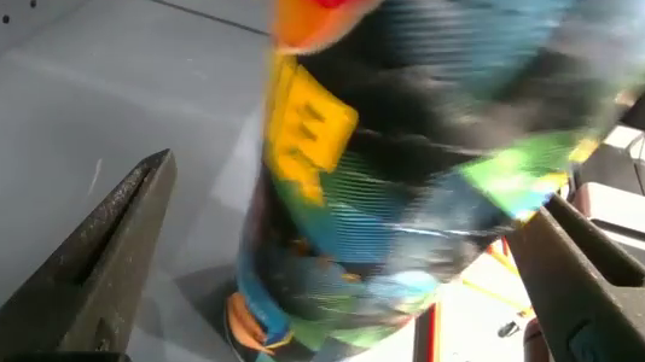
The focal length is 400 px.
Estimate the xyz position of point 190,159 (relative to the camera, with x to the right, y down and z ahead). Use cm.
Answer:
(-7.1, -1.1, 20.9)

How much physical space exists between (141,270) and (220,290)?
7.5cm

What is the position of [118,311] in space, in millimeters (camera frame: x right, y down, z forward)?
(-44, 29, 83)

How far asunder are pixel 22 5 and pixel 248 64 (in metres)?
0.146

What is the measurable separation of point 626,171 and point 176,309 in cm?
51.8

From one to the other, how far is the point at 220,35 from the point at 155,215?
0.695 feet

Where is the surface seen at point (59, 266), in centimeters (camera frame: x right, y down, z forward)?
(-5.3, 1.7, 7.7)

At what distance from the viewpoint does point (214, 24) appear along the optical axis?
288 mm

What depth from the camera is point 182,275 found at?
166 millimetres

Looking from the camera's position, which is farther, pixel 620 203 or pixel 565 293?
pixel 620 203

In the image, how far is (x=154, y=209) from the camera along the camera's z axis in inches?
4.11

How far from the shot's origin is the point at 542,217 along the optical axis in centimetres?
9.9

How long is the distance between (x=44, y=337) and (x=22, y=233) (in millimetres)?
125

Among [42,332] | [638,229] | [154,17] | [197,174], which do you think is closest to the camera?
[42,332]

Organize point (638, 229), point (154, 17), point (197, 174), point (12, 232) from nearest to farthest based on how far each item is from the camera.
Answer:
point (12, 232) < point (197, 174) < point (154, 17) < point (638, 229)

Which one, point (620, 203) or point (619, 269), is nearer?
point (619, 269)

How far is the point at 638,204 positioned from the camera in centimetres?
41.7

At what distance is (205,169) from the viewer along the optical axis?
206 mm

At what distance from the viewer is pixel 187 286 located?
0.164 meters

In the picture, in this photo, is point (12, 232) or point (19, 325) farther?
point (12, 232)

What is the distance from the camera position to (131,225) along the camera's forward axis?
89 millimetres

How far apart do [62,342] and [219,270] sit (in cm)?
10.9

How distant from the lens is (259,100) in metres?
0.252
